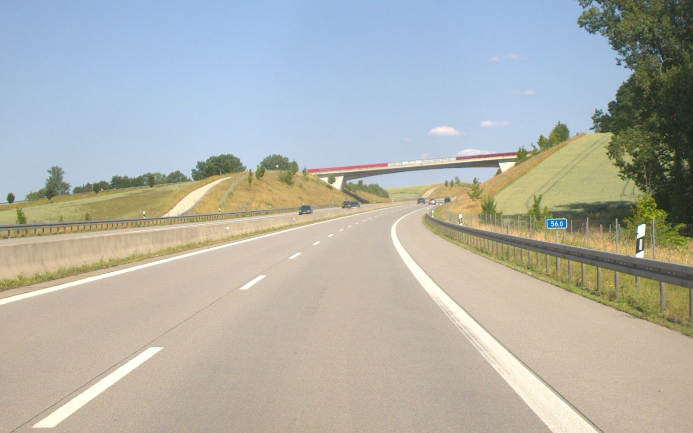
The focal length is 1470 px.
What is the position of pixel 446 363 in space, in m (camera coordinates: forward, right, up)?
(14.74, 1.01, -1.47)

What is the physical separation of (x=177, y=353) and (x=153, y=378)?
2.28 m

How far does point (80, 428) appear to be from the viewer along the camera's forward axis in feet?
33.7

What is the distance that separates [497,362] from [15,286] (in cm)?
1449

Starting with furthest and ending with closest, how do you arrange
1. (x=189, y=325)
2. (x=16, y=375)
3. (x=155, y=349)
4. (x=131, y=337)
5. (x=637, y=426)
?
1. (x=189, y=325)
2. (x=131, y=337)
3. (x=155, y=349)
4. (x=16, y=375)
5. (x=637, y=426)

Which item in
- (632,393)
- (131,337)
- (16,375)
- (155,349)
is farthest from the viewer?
(131,337)

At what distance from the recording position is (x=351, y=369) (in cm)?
1408

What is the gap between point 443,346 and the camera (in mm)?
16516

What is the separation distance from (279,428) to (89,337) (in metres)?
7.58

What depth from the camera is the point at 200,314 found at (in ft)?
68.8

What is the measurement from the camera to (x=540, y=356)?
15.4 m

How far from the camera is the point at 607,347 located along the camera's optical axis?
16.6 m

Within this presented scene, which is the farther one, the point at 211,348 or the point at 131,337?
the point at 131,337

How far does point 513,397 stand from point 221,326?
766 cm

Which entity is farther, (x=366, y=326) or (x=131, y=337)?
(x=366, y=326)

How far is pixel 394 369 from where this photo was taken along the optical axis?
1410 centimetres

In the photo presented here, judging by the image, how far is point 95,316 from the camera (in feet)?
67.6

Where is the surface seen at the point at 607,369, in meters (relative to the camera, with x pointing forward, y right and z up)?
(14.13, 2.51, -1.47)

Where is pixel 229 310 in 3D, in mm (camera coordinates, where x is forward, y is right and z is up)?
(22014, -1753, -1400)

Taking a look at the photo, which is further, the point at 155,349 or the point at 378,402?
the point at 155,349

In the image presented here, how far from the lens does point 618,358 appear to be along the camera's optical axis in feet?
49.9

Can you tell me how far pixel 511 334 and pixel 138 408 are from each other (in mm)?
7752

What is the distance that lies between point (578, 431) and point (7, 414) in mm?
4191
